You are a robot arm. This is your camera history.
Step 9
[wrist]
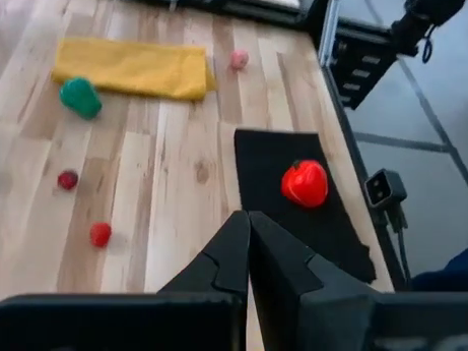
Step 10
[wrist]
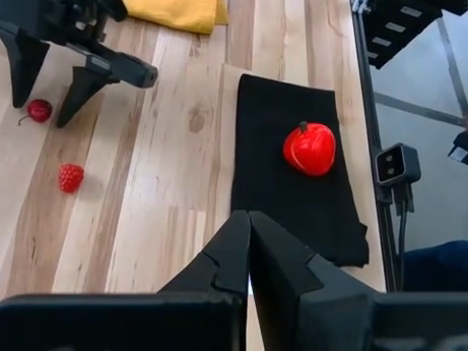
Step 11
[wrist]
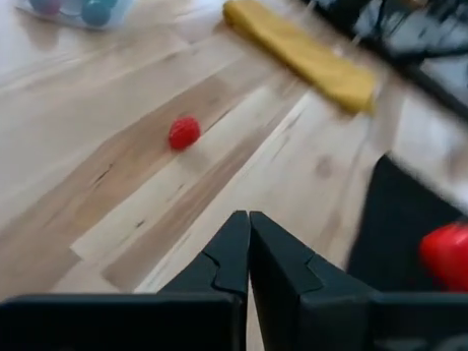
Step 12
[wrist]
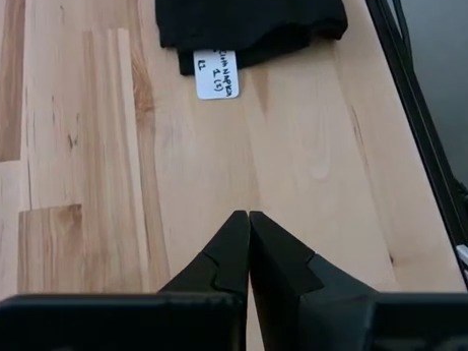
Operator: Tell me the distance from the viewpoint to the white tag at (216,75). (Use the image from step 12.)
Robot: 27.5 cm
